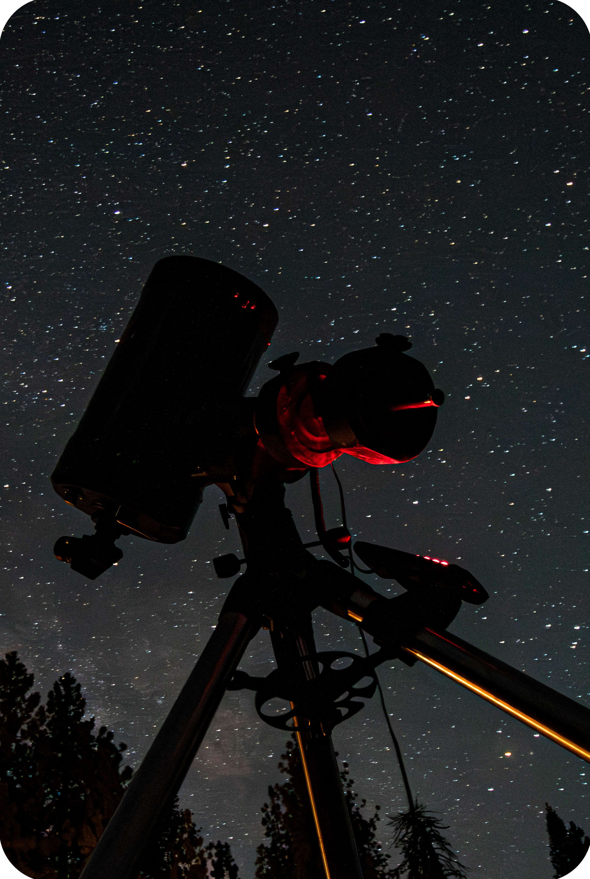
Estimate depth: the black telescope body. 1244 mm
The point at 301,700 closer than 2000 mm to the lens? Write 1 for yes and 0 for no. 1
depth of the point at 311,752 1010 mm
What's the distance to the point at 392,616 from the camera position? 944 mm
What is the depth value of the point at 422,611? 938 mm
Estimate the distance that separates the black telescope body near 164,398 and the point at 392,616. 543 mm
